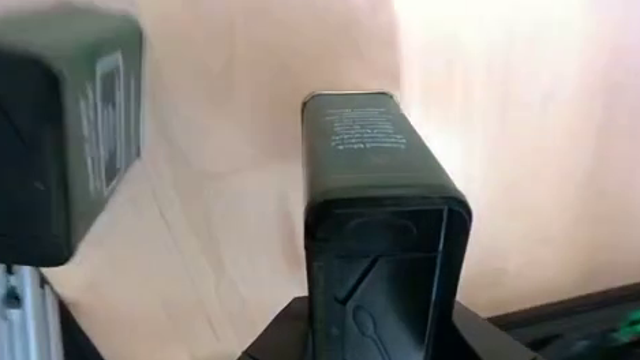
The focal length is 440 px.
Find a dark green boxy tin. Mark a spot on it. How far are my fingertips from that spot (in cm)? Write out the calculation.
Where the fingertips would meet: at (379, 315), depth ≈ 10.9 cm
Dark green boxy tin: at (386, 212), depth ≈ 7.8 cm
Ahead = object depth - fingertip depth = 7.8 - 10.9 = -3.1 cm
Right of the fingertips ≈ -0.2 cm
Down from the fingertips ≈ -2.3 cm
Distance = sqrt(ahead^2 + right^2 + down^2) = sqrt((-3.1)^2 + (-0.2)^2 + (-2.3)^2) = 3.9 cm
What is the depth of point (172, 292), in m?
0.238
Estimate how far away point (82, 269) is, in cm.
22.4
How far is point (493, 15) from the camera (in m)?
0.183
